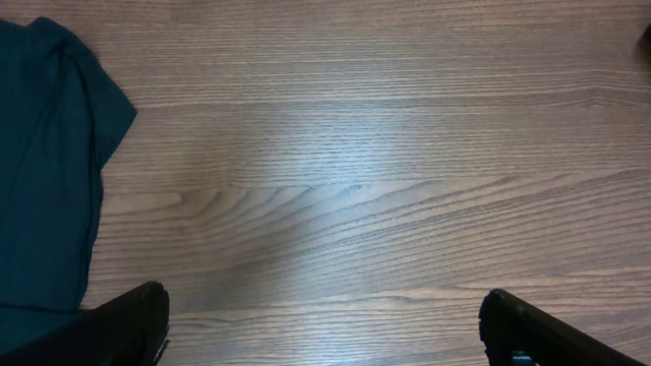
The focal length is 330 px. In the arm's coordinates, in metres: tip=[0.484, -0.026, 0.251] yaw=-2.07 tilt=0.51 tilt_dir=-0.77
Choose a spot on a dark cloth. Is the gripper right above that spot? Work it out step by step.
Dark cloth: at (66, 110)
Spot straight below the gripper: (289, 222)
Error right in the image ≈ -0.205 m
Error up in the image ≈ 0.102 m
Image right, in the arm's axes = (cos(yaw), sin(yaw)) = (cos(-2.07), sin(-2.07)) = (-0.479, -0.878)
Image up, in the arm's axes = (-sin(yaw), cos(yaw)) = (0.878, -0.479)
Move = error right × image right + error up × image up = -0.205 × (-0.479, -0.878) + 0.102 × (0.878, -0.479) = (0.188, 0.131) m
Target = tip + move = (0.484, -0.026) + (0.188, 0.131) = (0.672, 0.105) m
Distance to move = √(0.188² + 0.131²) = 0.229 m
Lined up (within 0.02 m)? 0.229 ≥ 0.02, so no
